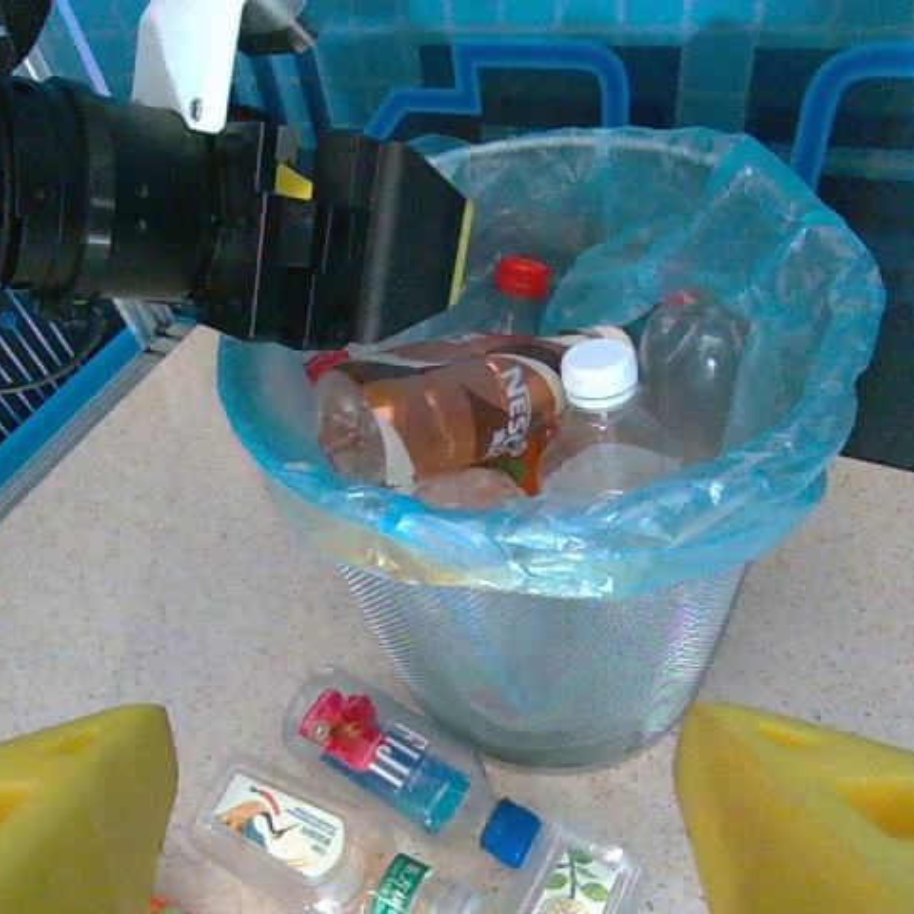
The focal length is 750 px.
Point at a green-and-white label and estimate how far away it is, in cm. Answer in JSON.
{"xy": [402, 876], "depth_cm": 38.5}
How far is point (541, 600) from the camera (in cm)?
28.2
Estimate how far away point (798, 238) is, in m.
0.289
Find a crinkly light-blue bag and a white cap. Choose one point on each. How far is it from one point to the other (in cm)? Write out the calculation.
Crinkly light-blue bag: pixel (635, 214), depth ≈ 38.6 cm
White cap: pixel (602, 366), depth ≈ 31.9 cm
Difference in the image plane ≈ 9.5 cm
Depth difference = 38.6 - 31.9 = 6.7 cm
Total distance = √(difference in the image plane² + depth difference²) = √(9.5² + 6.7²) = 11.6 cm
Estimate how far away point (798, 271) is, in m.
0.289
